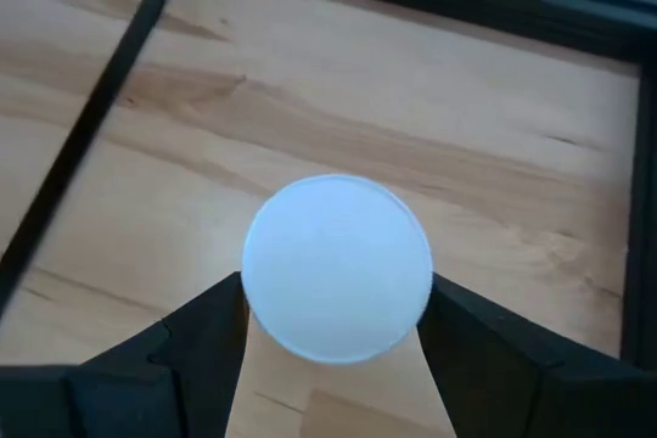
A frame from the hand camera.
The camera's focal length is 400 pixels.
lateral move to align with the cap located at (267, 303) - 17 mm to the left
